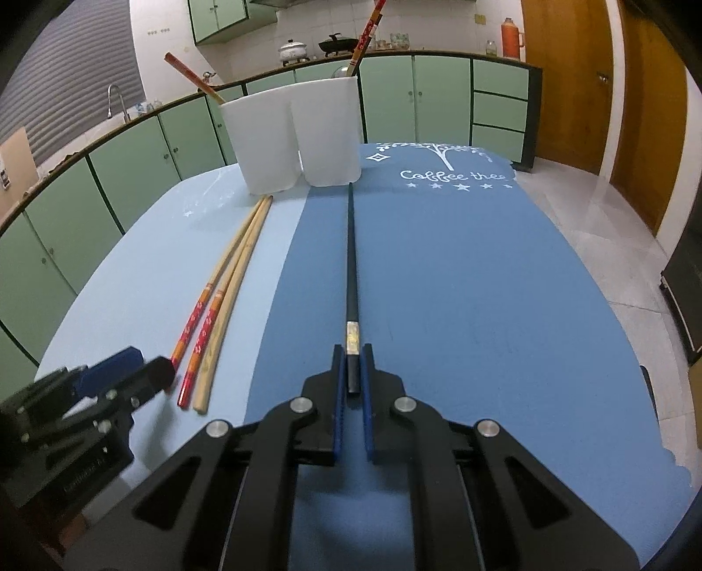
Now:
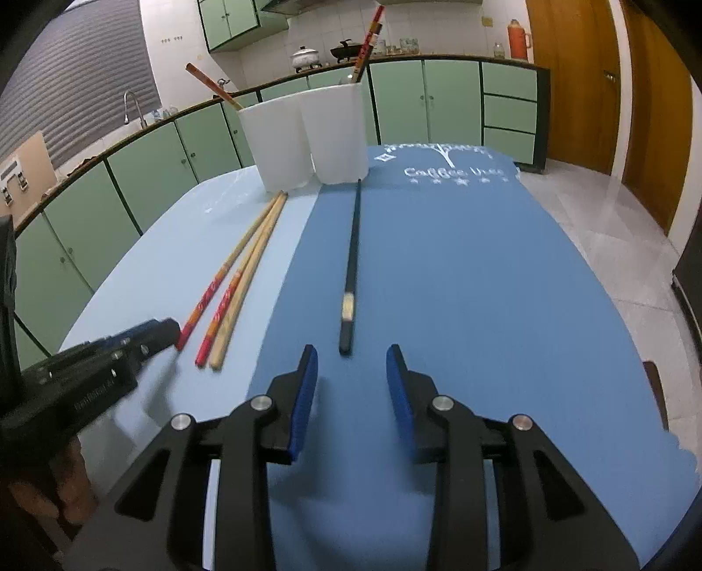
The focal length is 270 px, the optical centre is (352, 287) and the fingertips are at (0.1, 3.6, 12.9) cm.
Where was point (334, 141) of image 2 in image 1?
[324, 139]
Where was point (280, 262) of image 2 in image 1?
[267, 278]
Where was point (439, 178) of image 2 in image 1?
[439, 182]
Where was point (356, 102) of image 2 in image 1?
[351, 96]
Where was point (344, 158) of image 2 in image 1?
[334, 158]
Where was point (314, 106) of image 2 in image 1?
[303, 100]
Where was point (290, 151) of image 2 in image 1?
[276, 149]
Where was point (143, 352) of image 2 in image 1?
[134, 405]
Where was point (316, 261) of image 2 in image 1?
[307, 280]
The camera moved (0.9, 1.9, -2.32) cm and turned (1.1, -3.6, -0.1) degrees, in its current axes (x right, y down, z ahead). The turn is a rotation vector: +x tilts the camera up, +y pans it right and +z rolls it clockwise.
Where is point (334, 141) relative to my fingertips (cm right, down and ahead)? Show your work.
Same point in image 1: (324, 139)
Lens distortion: too large to triangulate
Depth: about 27.6 cm
Right of the camera: about -2.0 cm
Down from the camera: about -16.7 cm
From the fingertips = (right, down, depth) - fingertips = (-2.0, -16.7, 27.6) - (0.1, 3.6, 12.9) = (-2.1, -20.3, 14.7) cm
Would the fingertips close on that exact spot? no
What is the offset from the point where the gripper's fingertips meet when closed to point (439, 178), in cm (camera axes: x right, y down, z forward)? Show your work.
Same point in image 1: (439, 182)
Lens distortion: too large to triangulate
Depth: about 28.7 cm
Right of the camera: about 10.3 cm
Down from the camera: about -12.8 cm
From the fingertips = (right, down, depth) - fingertips = (10.3, -12.8, 28.7) - (0.1, 3.6, 12.9) = (10.2, -16.4, 15.8) cm
Would the fingertips close on that exact spot? no
